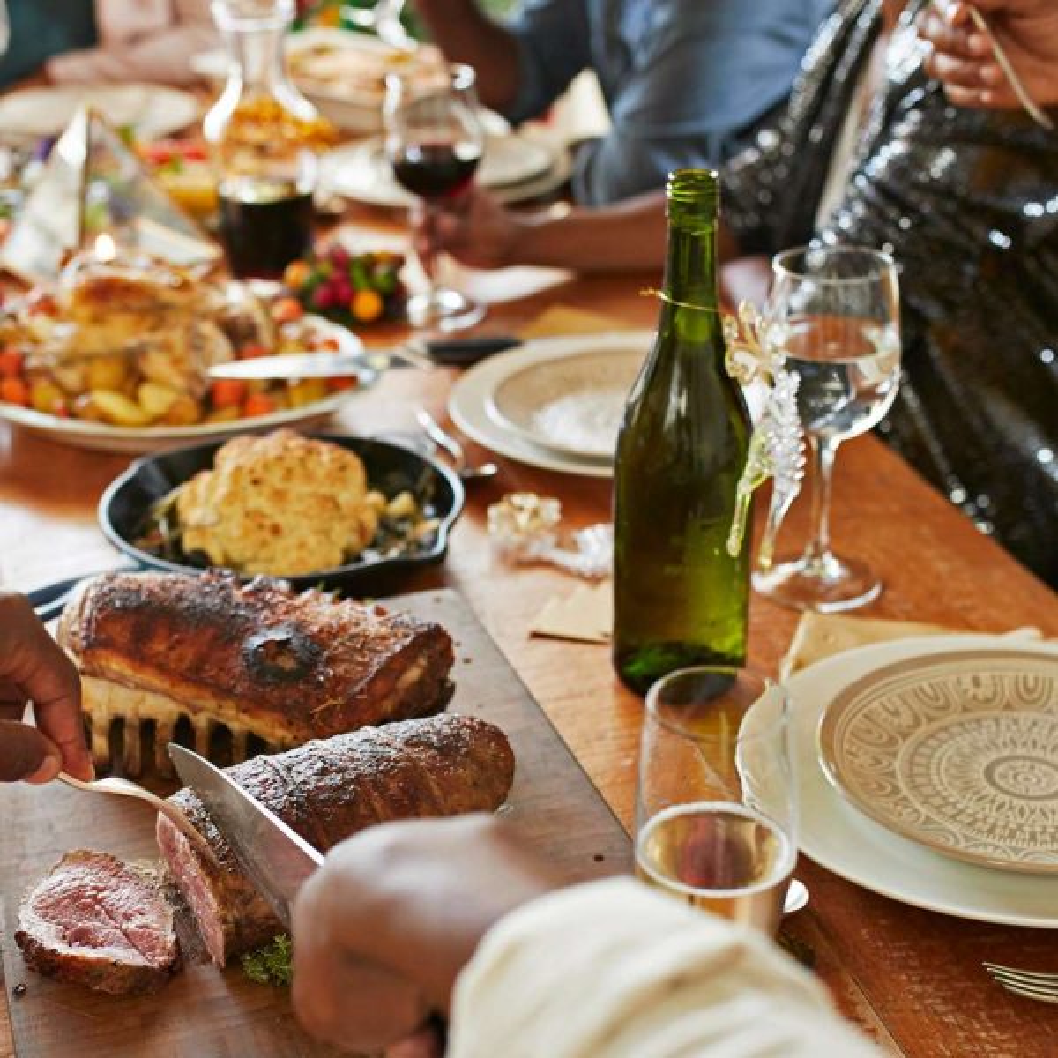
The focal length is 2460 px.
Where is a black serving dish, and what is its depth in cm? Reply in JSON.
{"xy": [357, 572], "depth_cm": 152.1}
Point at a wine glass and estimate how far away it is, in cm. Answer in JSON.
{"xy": [831, 395], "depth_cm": 152.9}
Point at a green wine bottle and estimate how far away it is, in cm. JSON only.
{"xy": [681, 469], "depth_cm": 142.5}
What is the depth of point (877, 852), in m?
1.271
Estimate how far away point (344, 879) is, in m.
0.970
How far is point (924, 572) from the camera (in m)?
1.613
